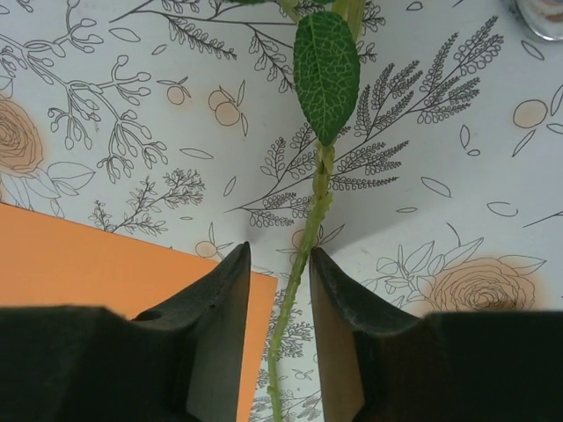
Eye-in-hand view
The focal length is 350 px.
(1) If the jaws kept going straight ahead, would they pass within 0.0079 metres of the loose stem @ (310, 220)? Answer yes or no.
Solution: no
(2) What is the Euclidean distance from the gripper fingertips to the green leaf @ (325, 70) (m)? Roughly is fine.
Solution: My estimate: 0.08 metres.
